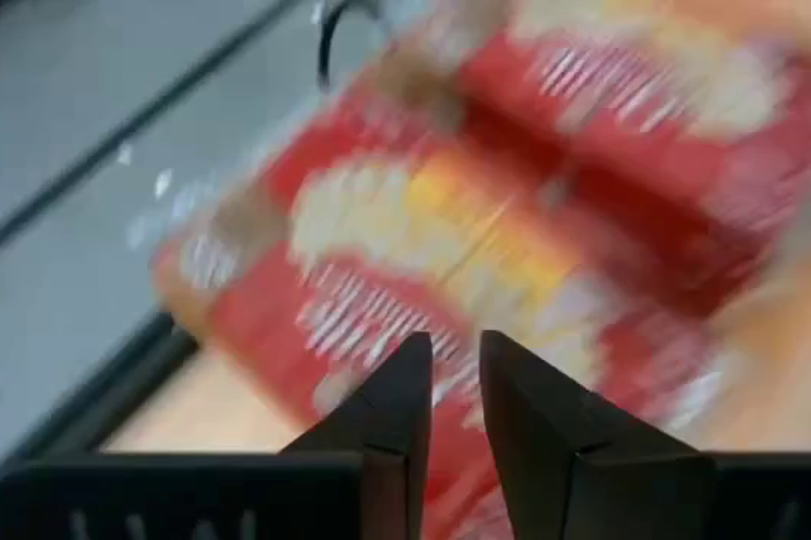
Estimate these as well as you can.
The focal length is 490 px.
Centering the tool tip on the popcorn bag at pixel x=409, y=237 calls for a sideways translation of 12mm to the left.
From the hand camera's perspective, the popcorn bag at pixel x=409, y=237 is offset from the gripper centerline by 12mm up.
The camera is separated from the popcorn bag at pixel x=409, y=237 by 160mm.
